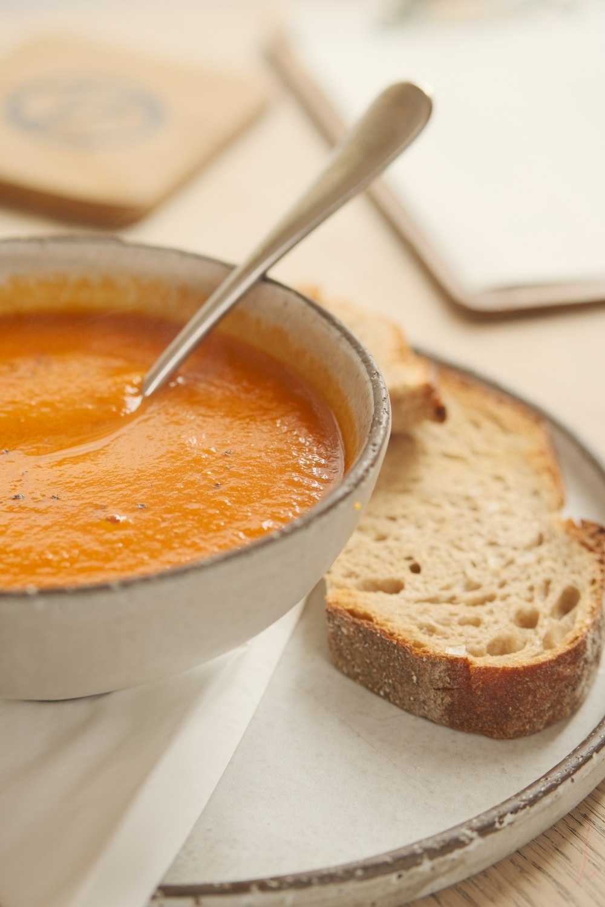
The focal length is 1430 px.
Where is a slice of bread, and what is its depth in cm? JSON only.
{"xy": [394, 364], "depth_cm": 48.6}
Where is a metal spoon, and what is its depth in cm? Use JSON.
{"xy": [311, 210], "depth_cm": 44.0}
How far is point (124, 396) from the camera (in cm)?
41.8
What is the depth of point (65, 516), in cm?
36.9
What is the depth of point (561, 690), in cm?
38.7
